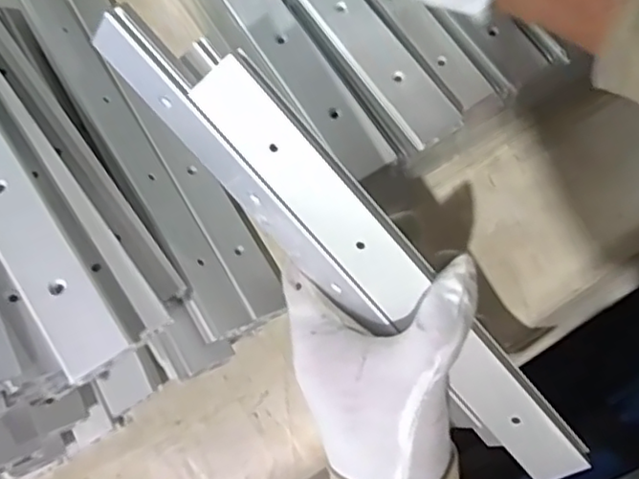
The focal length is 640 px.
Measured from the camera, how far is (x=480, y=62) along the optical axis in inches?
14.85

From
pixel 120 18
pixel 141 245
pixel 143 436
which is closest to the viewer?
pixel 120 18

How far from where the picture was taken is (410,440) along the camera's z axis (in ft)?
0.92

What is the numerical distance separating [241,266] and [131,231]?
67 millimetres

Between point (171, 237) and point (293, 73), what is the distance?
0.12m

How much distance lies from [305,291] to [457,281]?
0.255 ft

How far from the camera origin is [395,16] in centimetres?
39.0

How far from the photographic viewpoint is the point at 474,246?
382 millimetres

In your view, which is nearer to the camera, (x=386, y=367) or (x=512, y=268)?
(x=386, y=367)

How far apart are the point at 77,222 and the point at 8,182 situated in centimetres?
3.7

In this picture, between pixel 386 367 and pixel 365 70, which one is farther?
pixel 365 70

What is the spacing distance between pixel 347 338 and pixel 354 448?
49 millimetres

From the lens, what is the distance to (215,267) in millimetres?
359

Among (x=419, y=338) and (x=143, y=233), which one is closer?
(x=419, y=338)

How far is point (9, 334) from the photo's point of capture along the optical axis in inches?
11.53

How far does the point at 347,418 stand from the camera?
29.8 cm

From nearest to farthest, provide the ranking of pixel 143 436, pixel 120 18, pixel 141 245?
pixel 120 18 → pixel 141 245 → pixel 143 436

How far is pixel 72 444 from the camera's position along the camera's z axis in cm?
35.4

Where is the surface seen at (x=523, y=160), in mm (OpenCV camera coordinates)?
(129, -50, 396)

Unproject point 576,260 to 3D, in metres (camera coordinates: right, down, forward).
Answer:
(0.154, 0.012, 0.376)

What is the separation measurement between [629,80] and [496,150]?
0.10m

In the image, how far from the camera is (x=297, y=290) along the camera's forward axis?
1.063ft

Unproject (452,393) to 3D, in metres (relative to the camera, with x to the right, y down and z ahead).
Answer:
(0.068, 0.077, 0.324)
